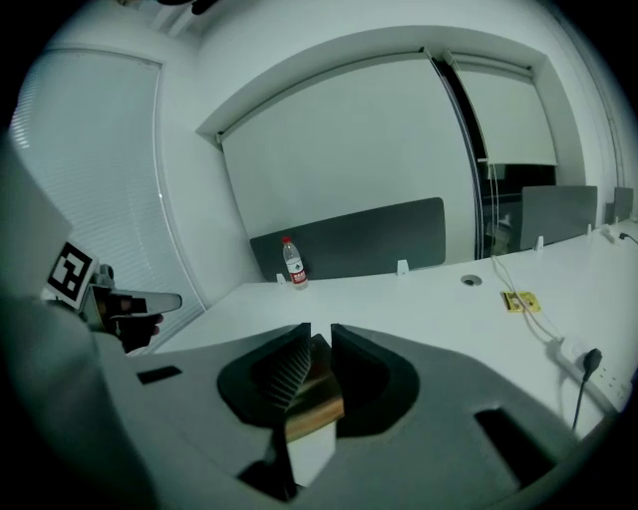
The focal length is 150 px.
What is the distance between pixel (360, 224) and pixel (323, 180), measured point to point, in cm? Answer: It comes to 30.9 centimeters.
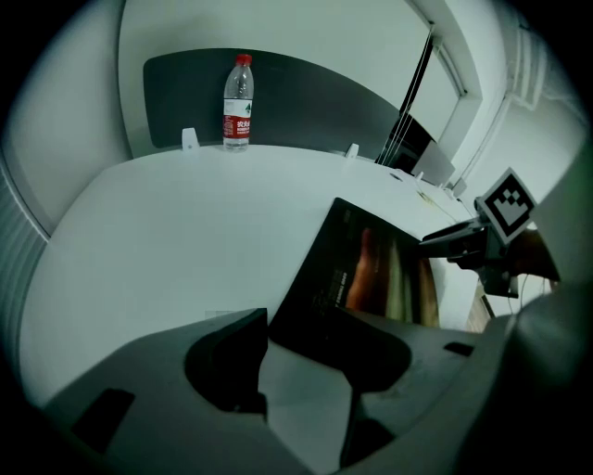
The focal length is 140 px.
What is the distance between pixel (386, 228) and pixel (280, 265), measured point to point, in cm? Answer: It comes to 19.5 centimeters.
